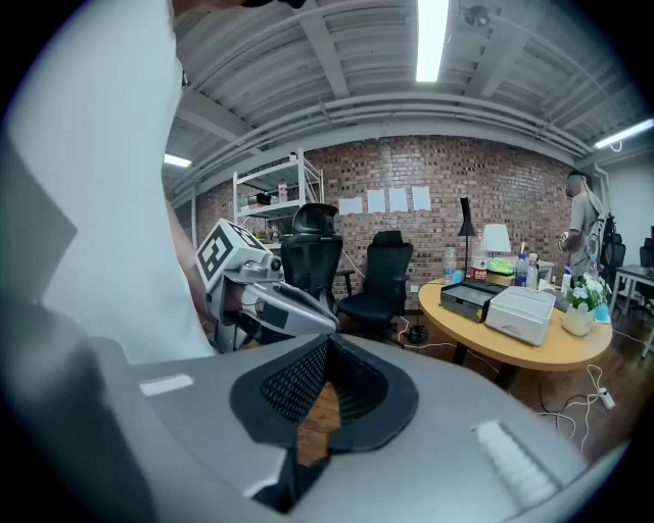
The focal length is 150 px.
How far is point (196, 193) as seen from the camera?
2.835 metres

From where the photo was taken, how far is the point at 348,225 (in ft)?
6.230

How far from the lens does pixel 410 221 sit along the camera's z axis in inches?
66.00

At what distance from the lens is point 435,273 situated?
1654 mm

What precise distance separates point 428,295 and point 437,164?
1.721 metres

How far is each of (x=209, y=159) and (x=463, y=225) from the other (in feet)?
10.824

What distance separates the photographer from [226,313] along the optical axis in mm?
162

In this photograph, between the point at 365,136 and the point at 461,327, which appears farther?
the point at 365,136

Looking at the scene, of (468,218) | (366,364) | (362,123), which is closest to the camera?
(366,364)

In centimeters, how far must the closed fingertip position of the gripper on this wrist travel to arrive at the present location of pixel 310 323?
4.1

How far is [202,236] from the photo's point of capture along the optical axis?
114.21 inches

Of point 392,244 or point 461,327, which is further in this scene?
point 392,244

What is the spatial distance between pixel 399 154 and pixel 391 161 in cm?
13.4

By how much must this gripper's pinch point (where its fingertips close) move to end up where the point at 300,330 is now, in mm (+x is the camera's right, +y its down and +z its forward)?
(-20, 19, 39)

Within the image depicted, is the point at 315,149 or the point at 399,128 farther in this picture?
the point at 315,149

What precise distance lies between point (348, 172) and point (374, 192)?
0.419 meters

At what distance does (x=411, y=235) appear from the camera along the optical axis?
169.9 cm

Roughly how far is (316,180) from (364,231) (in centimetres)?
90.1

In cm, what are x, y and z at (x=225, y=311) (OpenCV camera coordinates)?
(-12.3, 6.3, 16.0)

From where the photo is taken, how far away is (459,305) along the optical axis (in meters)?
0.452

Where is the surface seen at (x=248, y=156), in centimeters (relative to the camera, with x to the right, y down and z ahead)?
(-138.5, -177.7, 223.9)

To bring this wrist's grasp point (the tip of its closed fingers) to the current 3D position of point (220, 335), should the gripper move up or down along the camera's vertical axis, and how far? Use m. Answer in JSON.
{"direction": "down", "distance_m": 0.046}

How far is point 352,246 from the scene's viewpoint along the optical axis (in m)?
1.932

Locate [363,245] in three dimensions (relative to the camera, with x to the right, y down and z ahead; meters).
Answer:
(0.435, -0.160, 1.890)

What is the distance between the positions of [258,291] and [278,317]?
0.035m

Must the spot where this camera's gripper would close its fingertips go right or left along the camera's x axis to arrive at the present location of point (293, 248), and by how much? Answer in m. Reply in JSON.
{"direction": "left", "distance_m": 0.170}

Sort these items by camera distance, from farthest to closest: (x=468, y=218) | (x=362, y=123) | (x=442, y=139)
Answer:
(x=362, y=123) → (x=442, y=139) → (x=468, y=218)
